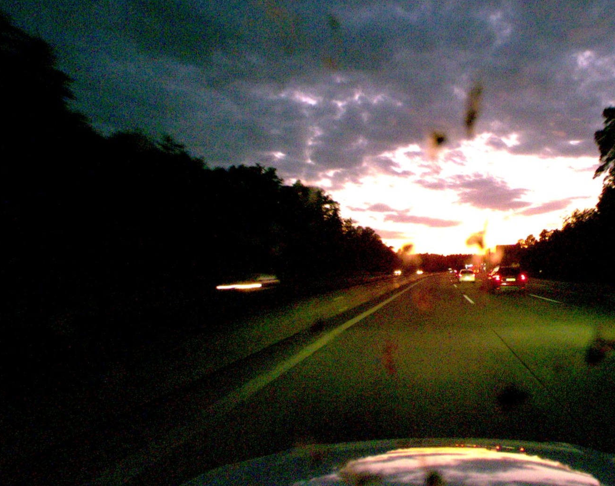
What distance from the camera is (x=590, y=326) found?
411 inches

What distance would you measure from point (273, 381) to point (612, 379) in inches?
185

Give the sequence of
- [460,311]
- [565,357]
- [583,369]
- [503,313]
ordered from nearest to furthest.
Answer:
[583,369] < [565,357] < [503,313] < [460,311]

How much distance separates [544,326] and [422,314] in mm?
5062

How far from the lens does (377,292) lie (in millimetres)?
26143

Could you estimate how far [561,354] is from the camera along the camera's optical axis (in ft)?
23.6

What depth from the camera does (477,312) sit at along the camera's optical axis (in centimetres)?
1506

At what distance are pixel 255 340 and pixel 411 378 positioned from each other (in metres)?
3.88

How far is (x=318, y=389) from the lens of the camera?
19.8ft

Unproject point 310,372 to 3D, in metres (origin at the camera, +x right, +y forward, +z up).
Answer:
(0.03, 7.10, -1.95)

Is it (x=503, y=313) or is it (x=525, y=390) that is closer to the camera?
(x=525, y=390)

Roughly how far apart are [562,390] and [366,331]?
6615 mm

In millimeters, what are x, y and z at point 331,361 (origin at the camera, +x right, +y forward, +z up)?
(383, 7801, -1980)

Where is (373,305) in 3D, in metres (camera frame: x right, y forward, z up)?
(2.86, 20.23, -2.74)

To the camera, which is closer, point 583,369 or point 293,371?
point 583,369

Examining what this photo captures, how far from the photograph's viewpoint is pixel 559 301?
1860 cm

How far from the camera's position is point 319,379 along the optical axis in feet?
21.5

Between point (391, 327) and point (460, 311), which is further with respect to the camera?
point (460, 311)

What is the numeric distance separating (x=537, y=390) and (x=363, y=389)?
2235 mm

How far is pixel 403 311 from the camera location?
16.6 metres

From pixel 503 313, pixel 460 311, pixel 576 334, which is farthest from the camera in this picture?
pixel 460 311

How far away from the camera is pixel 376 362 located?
7507mm

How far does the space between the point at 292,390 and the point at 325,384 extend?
1.65 feet
